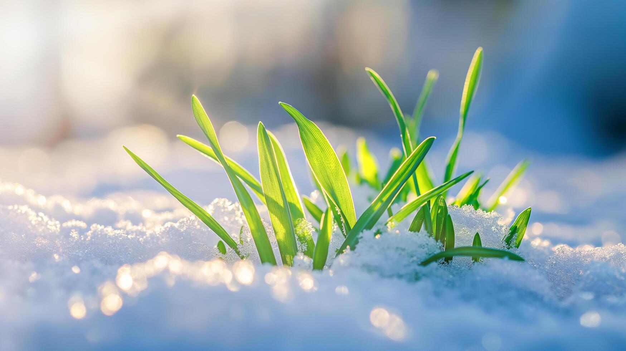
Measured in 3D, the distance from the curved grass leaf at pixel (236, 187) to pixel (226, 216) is thirty-nine millimetres.
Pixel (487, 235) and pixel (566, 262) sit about thirty-two millimetres from each other.
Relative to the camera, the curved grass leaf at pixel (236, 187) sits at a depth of one hundred ninety millimetres.
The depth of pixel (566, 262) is one hundred ninety-nine millimetres.
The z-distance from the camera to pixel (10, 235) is one hundred ninety-seven millimetres.
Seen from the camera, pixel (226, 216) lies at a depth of two hundred twenty-five millimetres.
